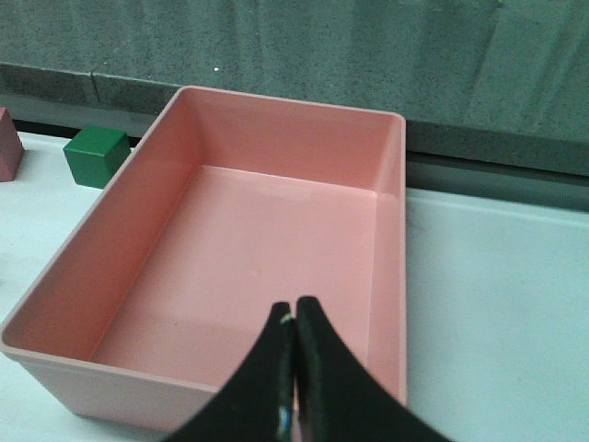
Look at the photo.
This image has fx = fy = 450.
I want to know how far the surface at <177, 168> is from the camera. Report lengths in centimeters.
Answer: Roughly 48.8 cm.
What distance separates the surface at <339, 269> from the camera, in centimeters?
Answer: The surface at <339, 269> sits about 44.3 cm away.
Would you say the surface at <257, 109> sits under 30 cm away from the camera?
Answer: No
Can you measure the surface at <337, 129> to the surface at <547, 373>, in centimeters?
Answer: Around 29.5 cm, point to point.
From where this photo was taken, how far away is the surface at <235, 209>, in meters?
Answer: It's about 0.495 m away.
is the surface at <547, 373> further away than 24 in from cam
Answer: No
